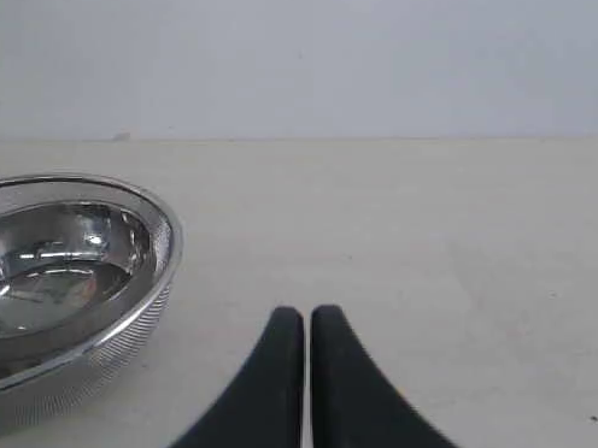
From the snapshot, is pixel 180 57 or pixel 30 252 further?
pixel 180 57

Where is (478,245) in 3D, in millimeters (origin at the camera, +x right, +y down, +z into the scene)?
(145, 17, 481)

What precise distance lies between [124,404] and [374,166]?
35.5cm

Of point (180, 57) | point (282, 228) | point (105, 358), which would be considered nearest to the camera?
point (105, 358)

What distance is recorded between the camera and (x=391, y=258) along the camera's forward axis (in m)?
0.468

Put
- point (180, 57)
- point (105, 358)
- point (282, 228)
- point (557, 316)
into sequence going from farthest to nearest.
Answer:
1. point (180, 57)
2. point (282, 228)
3. point (557, 316)
4. point (105, 358)

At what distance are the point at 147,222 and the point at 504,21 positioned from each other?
427 mm

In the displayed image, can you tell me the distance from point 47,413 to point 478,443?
0.768 ft

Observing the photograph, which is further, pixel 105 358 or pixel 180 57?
pixel 180 57

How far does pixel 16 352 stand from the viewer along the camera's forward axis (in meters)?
0.310

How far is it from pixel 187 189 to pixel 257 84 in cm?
14.8

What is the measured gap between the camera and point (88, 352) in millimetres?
300

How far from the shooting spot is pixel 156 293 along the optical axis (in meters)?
0.335

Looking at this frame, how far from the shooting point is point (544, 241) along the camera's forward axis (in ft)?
1.580

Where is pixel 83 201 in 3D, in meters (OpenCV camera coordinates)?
(-0.149, -0.016, 0.417)

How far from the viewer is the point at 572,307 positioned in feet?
1.344

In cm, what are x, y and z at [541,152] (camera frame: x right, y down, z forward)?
(26.1, -7.7, 63.2)

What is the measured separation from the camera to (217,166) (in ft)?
2.038

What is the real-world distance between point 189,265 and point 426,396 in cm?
20.9

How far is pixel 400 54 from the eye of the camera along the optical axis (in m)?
0.620

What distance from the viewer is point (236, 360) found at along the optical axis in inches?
14.83

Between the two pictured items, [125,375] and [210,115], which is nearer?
[125,375]
